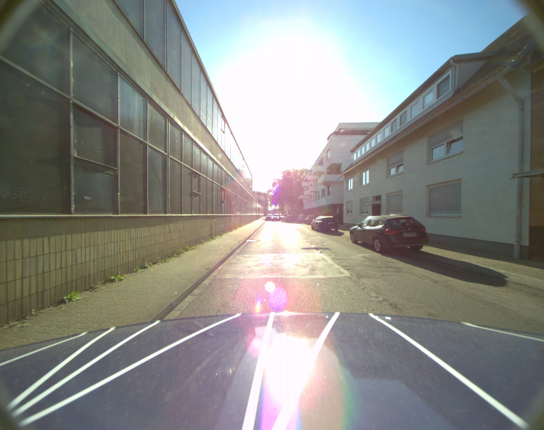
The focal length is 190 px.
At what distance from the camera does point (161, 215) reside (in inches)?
235

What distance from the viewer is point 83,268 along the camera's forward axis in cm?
333

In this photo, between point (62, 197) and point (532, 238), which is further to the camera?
point (532, 238)

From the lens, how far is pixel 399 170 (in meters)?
12.6

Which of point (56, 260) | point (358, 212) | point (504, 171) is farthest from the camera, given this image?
point (358, 212)

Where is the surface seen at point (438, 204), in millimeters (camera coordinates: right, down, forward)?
(8161, -617, 9423)

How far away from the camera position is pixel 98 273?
361cm

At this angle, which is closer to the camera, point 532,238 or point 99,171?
point 99,171

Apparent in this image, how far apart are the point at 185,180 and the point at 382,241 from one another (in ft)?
27.0

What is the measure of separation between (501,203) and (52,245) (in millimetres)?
11904

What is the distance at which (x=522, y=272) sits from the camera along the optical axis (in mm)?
6077

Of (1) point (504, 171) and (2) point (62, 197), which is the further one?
(1) point (504, 171)

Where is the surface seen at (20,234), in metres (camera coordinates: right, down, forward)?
(-3.28, 0.23, 2.48)

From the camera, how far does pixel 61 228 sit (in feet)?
9.80

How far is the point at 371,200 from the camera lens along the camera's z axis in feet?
52.9

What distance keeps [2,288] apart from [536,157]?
12.0 metres

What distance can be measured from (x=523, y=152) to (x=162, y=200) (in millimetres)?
11528

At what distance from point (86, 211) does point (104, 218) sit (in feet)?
1.36

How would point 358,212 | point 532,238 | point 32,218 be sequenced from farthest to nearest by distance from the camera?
point 358,212 → point 532,238 → point 32,218

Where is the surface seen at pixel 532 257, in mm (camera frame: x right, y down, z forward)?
(7846, 1229, 5778)

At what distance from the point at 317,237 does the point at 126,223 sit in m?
14.9

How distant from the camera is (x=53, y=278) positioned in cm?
288

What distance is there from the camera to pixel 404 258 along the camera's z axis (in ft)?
27.9
